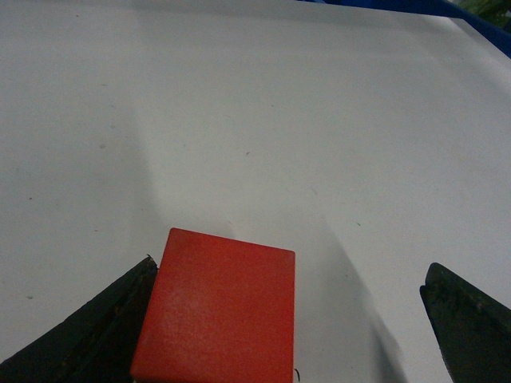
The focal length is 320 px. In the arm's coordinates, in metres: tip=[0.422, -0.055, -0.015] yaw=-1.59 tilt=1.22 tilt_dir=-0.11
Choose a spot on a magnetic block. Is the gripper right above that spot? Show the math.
Magnetic block: pixel (213, 311)
Spot straight below the gripper: (290, 270)
Gap right in the image ≈ -0.024 m
Gap up in the image ≈ -0.020 m
Image right, in the arm's axes = (cos(yaw), sin(yaw)) = (cos(-1.59), sin(-1.59)) = (-0.019, -1.000)
Image up, in the arm's axes = (-sin(yaw), cos(yaw)) = (1.000, -0.019)
Move = gap right × image right + gap up × image up = -0.024 × (-0.019, -1.000) + (-0.020) × (1.000, -0.019) = (-0.020, 0.024) m
Target = tip + move = (0.422, -0.055) + (-0.020, 0.024) = (0.402, -0.031) m
Distance to move = √((-0.020)² + 0.024²) = 0.031 m
Lined up (within 0.02 m)? 0.031 ≥ 0.02, so no
